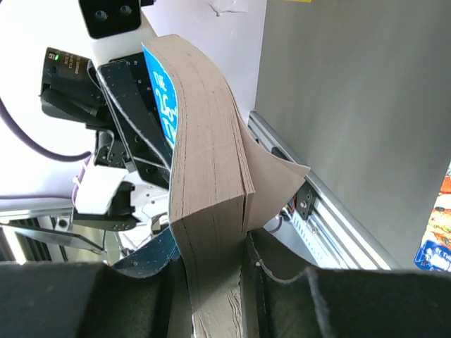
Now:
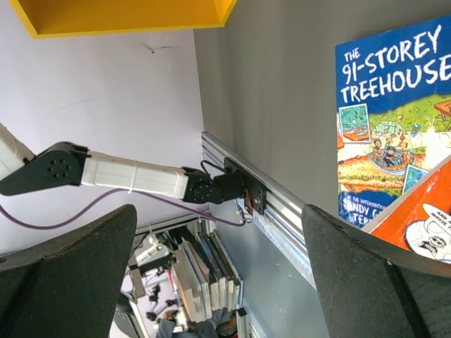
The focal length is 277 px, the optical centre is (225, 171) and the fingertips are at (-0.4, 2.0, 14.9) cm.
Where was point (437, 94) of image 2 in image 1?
out of view
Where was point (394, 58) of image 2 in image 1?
out of view
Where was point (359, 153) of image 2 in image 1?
out of view
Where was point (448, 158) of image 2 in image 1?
out of view
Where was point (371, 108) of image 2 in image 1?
out of view
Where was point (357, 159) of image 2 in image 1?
out of view
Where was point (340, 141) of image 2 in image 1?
[447, 187]
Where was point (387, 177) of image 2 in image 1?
out of view
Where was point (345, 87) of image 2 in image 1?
out of view
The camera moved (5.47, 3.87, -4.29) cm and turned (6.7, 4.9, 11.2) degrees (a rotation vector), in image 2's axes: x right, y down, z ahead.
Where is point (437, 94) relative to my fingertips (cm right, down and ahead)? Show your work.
Match in image 1: out of view, so can't triangulate
Depth by eye: about 20.2 cm
Right of the camera: about 15.7 cm
Down from the camera: about -5.7 cm
Offset = (right, down, depth) - fingertips = (15.7, -5.7, 20.2) - (-0.4, 2.0, 14.9) = (16.1, -7.7, 5.3) cm
If I closed now, would that point be between the fingertips? no
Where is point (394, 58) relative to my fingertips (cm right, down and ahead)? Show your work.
Match in image 1: out of view, so can't triangulate
Depth by eye: about 22.5 cm
Right of the camera: about 14.0 cm
Down from the camera: about -9.3 cm
Offset = (right, down, depth) - fingertips = (14.0, -9.3, 22.5) - (-0.4, 2.0, 14.9) = (14.4, -11.3, 7.6) cm
If I closed now, would that point be between the fingertips? no
